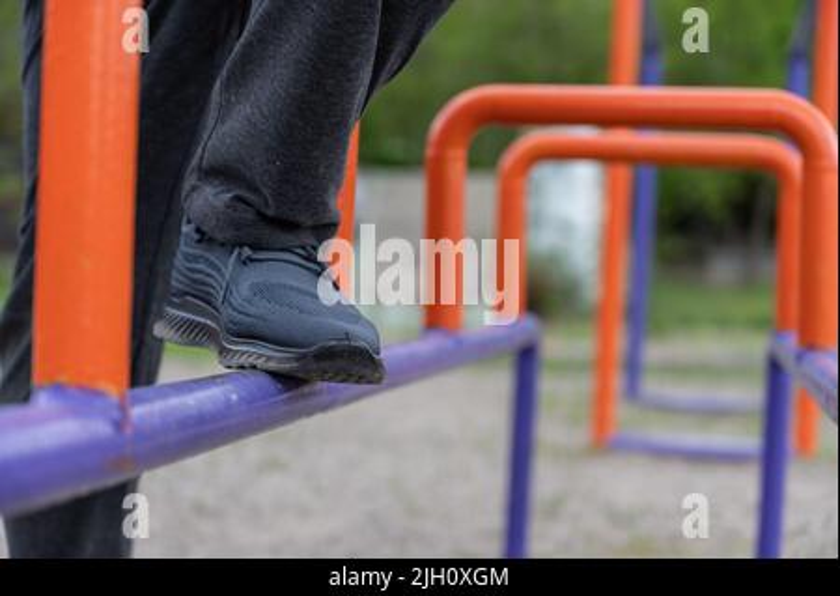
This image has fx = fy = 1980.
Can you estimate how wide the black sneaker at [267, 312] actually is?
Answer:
0.13 m
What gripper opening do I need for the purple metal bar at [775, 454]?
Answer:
0.04 m
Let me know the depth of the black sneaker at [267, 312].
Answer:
1.96 m
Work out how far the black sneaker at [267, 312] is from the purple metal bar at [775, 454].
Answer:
1.39 m
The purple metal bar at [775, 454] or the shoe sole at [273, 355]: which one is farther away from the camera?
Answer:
the purple metal bar
